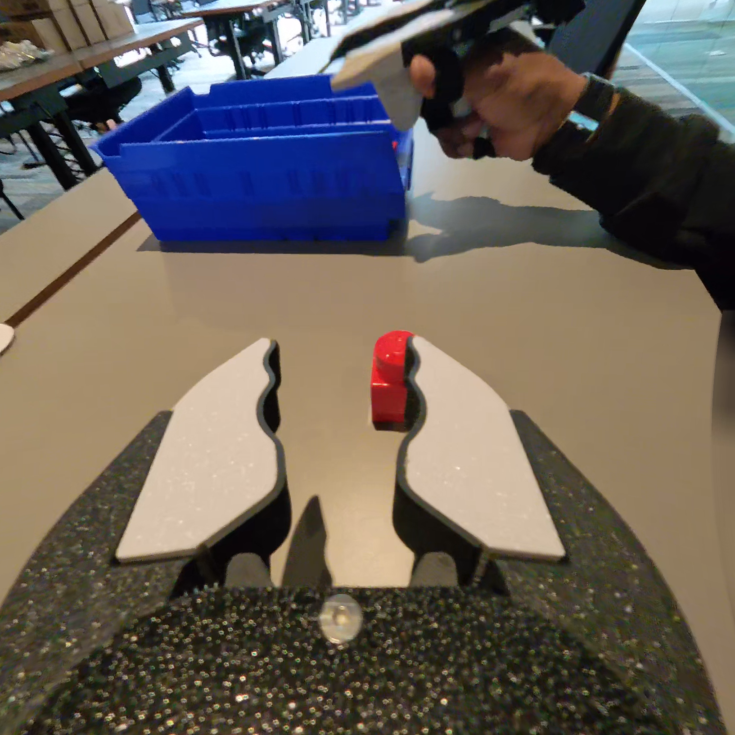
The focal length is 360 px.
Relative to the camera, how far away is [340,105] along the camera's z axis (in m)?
0.453

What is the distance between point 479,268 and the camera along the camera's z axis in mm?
339

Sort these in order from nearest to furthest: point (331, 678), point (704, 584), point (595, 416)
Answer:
point (331, 678) < point (704, 584) < point (595, 416)

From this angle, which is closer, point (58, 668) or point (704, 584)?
point (58, 668)

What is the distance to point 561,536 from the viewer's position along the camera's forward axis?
0.221ft

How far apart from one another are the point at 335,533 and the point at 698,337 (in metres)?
0.285

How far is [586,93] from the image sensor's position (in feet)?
0.962

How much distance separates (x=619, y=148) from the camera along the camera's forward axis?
0.997ft

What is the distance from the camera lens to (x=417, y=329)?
29.2 cm

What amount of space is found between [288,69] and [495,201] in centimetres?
102.6

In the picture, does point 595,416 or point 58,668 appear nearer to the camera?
point 58,668

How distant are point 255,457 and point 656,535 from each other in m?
0.209

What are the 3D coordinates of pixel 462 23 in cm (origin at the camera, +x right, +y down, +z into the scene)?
(6.1, -22.5, 24.5)

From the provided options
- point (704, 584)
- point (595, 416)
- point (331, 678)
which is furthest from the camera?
point (595, 416)

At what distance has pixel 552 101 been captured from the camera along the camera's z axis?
0.292 meters

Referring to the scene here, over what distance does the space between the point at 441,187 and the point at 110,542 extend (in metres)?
0.484

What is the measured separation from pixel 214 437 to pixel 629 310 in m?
0.323

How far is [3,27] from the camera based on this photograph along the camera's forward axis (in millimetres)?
1639

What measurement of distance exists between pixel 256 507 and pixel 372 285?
0.935 feet

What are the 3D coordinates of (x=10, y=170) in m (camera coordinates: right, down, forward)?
(-3.059, -1.684, 2.917)

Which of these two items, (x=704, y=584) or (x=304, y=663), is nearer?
(x=304, y=663)

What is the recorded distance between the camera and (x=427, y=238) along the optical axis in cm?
37.8

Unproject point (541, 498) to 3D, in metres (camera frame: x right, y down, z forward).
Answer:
(0.034, 0.026, 0.074)
